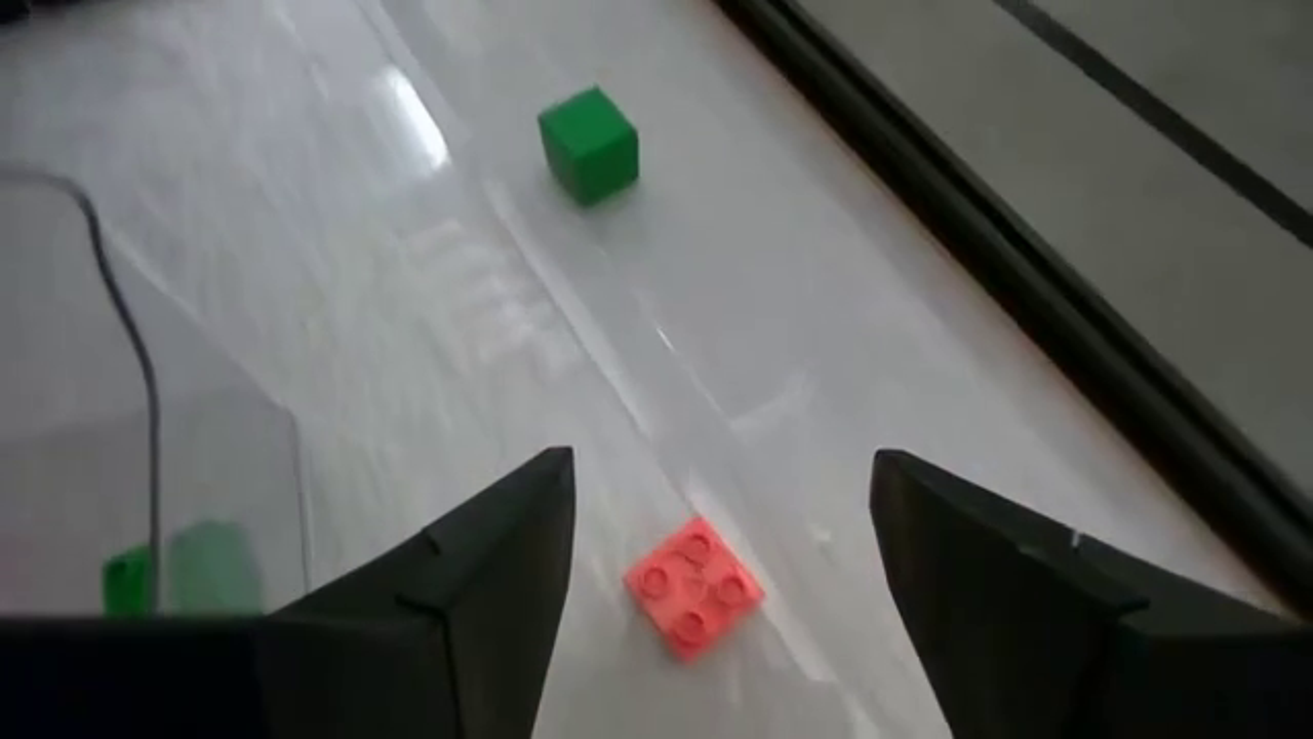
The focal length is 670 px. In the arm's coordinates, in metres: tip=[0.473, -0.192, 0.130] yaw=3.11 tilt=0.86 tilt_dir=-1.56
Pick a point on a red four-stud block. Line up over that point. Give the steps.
Red four-stud block: pixel (694, 586)
Spot straight below the gripper: (708, 599)
Offset right in the image ≈ -0.004 m
Offset up in the image ≈ 0.004 m
Image right, in the arm's axes = (cos(yaw), sin(yaw)) = (cos(3.11), sin(3.11)) = (-1.000, 0.032)
Image up, in the arm's axes = (-sin(yaw), cos(yaw)) = (-0.032, -1.000)
Move = offset right × image right + offset up × image up = -0.004 × (-1.000, 0.032) + 0.004 × (-0.032, -1.000) = (0.004, -0.004) m
Target = tip + move = (0.473, -0.192) + (0.004, -0.004) = (0.477, -0.196) m
Distance to move = √(0.004² + (-0.004)²) = 0.006 m
Lined up before moving (within 0.02 m)? 0.006 < 0.02, so yes
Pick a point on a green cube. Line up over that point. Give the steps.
Green cube: pixel (589, 142)
Spot straight below the gripper: (708, 599)
Offset right in the image ≈ -0.043 m
Offset up in the image ≈ 0.173 m
Image right, in the arm's axes = (cos(yaw), sin(yaw)) = (cos(3.11), sin(3.11)) = (-1.000, 0.032)
Image up, in the arm's axes = (-sin(yaw), cos(yaw)) = (-0.032, -1.000)
Move = offset right × image right + offset up × image up = -0.043 × (-1.000, 0.032) + 0.173 × (-0.032, -1.000) = (0.037, -0.174) m
Target = tip + move = (0.473, -0.192) + (0.037, -0.174) = (0.510, -0.366) m
Distance to move = √(0.037² + (-0.174)²) = 0.178 m
Lined up before moving (within 0.02 m)? 0.178 ≥ 0.02, so no
